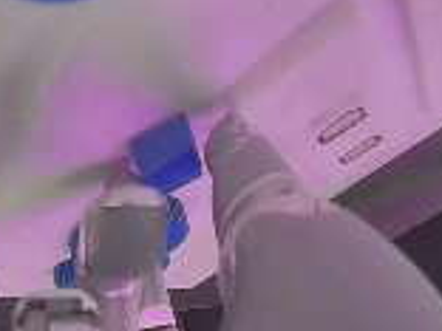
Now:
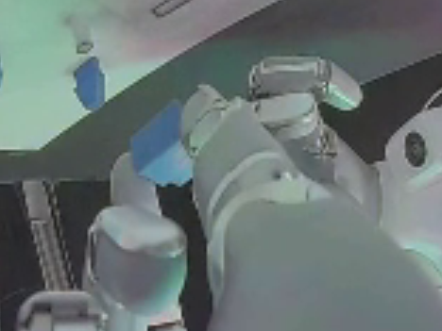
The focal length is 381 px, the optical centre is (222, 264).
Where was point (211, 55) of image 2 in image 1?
[378, 189]
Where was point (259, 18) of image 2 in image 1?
[423, 146]
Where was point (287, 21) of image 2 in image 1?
out of view
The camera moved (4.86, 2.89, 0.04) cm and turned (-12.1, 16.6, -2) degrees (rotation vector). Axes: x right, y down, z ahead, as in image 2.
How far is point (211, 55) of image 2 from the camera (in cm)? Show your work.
In image 1: (378, 189)
Lens distortion: too large to triangulate
Depth ≈ 30.3 cm
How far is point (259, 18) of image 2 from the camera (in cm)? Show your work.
In image 1: (423, 146)
Lens distortion: too large to triangulate
Depth ≈ 26.8 cm
